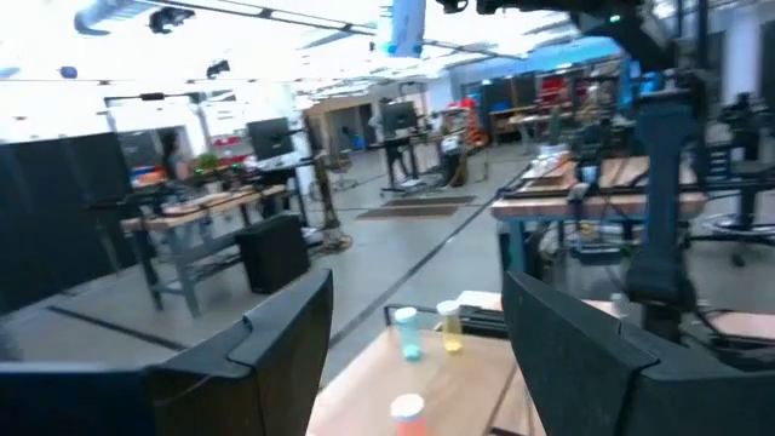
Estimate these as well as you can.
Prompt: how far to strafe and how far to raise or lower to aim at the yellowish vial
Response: 61 mm to the right, 212 mm down

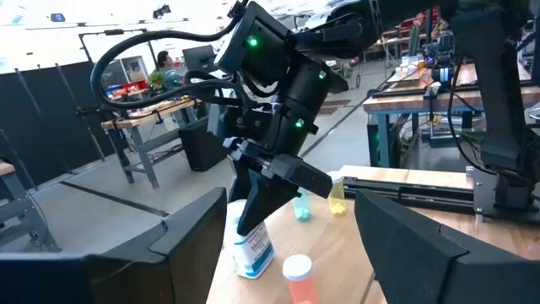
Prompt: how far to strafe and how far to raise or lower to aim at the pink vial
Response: 13 mm to the right, 122 mm down

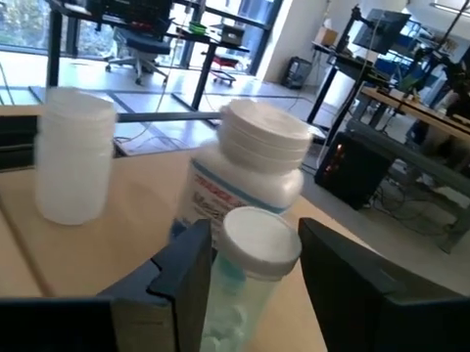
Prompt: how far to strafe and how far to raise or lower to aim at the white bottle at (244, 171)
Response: 5 mm to the left, 12 mm up

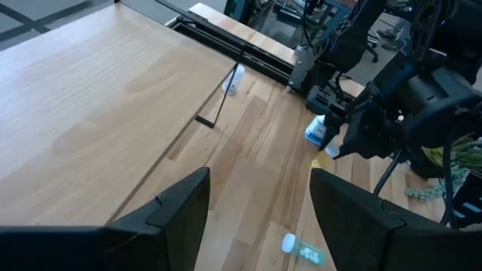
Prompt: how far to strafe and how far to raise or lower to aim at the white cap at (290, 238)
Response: 60 mm to the right, 207 mm down

